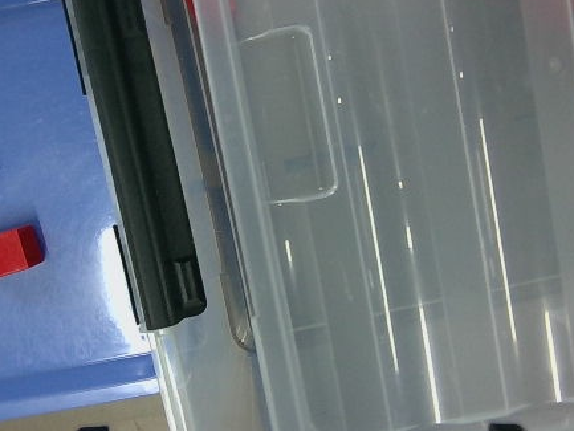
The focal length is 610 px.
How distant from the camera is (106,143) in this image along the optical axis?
0.963 feet

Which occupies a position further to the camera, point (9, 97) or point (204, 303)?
point (9, 97)

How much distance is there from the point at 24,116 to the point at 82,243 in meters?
0.106

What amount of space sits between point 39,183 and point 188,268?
214 millimetres

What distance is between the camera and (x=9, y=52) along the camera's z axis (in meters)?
0.450

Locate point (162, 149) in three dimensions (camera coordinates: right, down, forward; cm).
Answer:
(-6.2, -3.3, 30.1)

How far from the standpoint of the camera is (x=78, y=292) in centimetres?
47.2

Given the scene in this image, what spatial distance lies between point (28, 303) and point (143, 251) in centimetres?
22.3

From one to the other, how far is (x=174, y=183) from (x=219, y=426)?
0.135 metres

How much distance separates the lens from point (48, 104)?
0.456 m

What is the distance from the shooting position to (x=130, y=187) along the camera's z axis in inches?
11.62

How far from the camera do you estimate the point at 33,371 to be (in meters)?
0.476

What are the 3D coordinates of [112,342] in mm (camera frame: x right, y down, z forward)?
(-138, 100, 477)

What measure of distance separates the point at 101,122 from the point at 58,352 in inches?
10.03

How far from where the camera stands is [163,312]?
30.0 cm

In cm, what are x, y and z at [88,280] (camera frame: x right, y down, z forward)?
(-15.5, 5.1, 47.2)

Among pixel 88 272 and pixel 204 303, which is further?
pixel 88 272

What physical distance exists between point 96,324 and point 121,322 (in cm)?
2.0

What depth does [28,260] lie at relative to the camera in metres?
0.443

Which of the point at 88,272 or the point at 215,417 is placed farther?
the point at 88,272

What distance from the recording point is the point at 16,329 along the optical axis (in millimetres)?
472
